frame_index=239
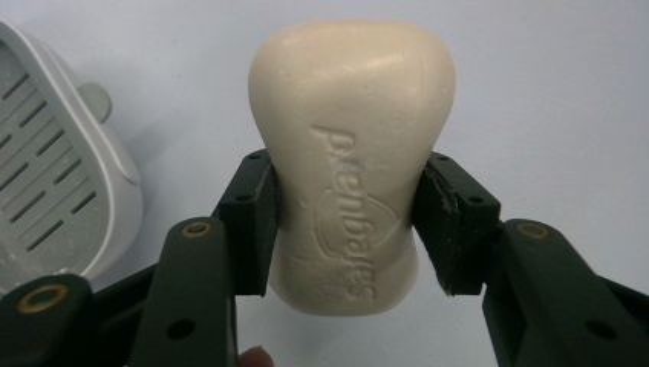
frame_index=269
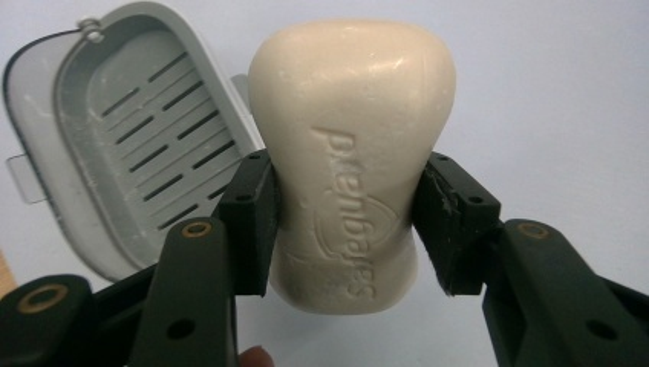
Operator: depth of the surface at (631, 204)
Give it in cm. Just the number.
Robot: 20.1
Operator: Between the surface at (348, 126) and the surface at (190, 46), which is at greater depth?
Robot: surface at (190, 46)
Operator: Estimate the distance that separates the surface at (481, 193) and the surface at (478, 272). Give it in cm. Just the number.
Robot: 1.9
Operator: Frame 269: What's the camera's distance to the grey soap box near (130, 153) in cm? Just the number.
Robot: 16.2
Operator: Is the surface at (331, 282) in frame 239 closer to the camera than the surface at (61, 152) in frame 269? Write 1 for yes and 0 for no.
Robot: 1
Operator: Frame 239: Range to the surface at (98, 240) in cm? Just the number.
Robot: 13.7
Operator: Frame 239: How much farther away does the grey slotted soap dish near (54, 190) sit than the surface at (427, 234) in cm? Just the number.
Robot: 5.9
